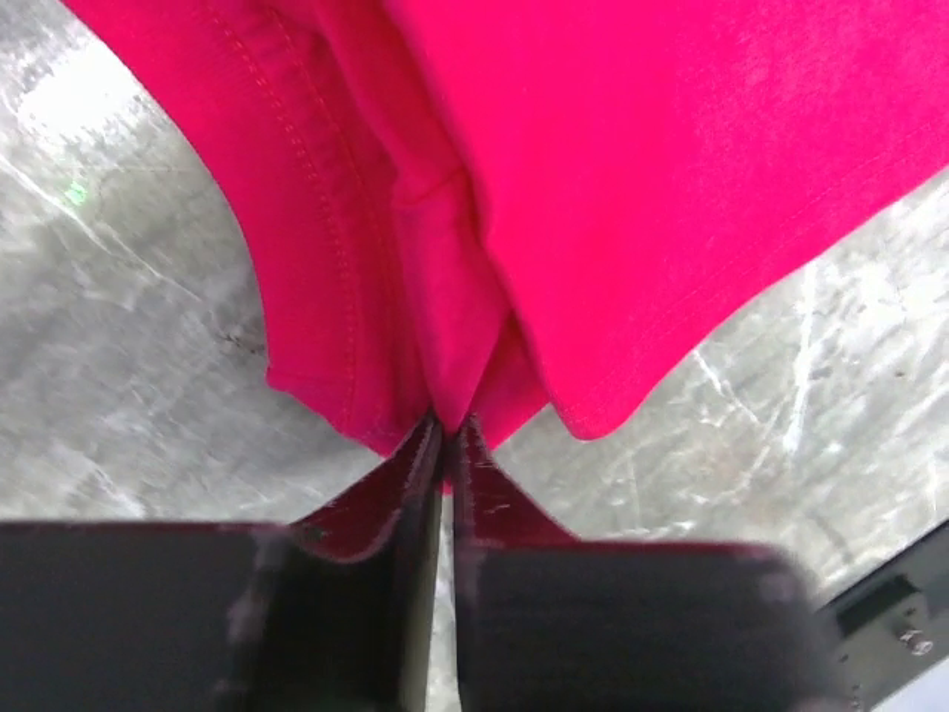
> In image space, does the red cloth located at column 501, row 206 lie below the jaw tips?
no
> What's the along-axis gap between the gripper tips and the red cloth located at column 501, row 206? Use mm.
17
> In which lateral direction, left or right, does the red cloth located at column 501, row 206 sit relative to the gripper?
right
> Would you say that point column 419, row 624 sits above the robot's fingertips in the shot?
no
